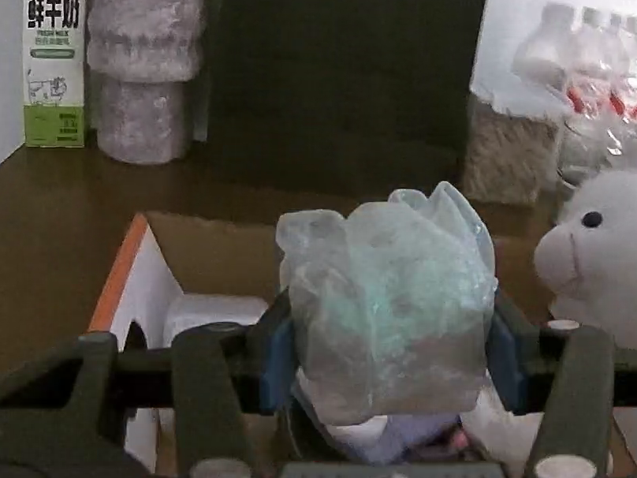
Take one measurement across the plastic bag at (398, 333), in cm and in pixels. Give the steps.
True span ≈ 5.3 cm
Edge pixels: (376, 203), (413, 413)
Span in the image = √((413 - 376)² + (413 - 203)²) = 213 px
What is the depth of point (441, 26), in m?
0.557
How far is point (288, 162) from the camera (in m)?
0.593
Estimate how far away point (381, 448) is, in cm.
25.8
